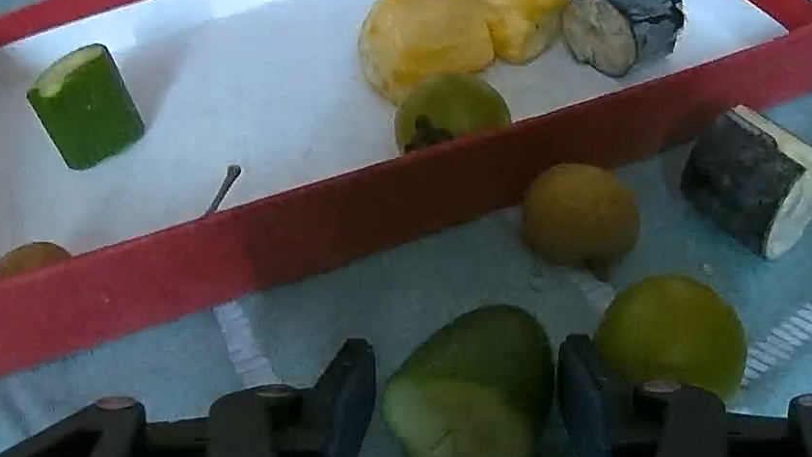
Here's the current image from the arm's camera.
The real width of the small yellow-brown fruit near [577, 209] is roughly 32 millimeters.
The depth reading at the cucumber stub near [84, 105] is 219 millimeters.
